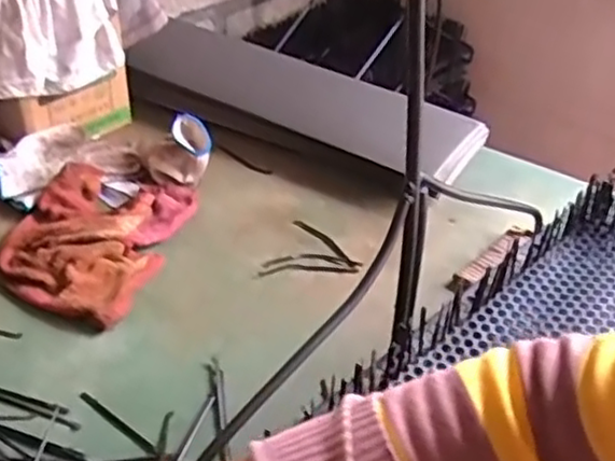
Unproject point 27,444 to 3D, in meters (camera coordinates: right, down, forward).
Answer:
(-0.223, 0.170, 0.587)

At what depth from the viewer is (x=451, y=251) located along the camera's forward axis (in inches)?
32.70

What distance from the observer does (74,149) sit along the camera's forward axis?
0.951m

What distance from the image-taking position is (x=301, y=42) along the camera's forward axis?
5.582ft

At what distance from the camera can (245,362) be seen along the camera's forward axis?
66.5 centimetres

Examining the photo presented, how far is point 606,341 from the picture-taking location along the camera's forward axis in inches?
12.63

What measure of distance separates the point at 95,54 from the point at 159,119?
185 mm

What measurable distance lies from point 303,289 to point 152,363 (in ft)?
0.574

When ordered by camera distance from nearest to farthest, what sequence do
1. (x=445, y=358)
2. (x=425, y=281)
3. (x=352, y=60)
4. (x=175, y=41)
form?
(x=445, y=358)
(x=425, y=281)
(x=175, y=41)
(x=352, y=60)

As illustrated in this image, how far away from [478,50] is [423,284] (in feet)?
3.992

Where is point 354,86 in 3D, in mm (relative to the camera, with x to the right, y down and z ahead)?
(67, -204, 1044)

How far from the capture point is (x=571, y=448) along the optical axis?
309 mm

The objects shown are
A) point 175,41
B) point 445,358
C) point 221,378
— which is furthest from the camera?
point 175,41

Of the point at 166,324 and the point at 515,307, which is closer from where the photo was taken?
the point at 515,307

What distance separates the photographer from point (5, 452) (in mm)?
580

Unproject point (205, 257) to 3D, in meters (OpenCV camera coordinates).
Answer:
(-0.112, 0.030, 0.805)

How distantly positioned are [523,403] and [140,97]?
866 millimetres

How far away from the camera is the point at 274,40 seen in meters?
1.704

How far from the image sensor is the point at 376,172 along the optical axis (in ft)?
2.883

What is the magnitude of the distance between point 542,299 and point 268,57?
0.635m

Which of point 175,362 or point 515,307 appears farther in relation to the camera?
point 175,362

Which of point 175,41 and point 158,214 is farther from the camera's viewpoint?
point 175,41

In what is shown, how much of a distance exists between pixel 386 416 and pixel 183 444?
31.6 cm
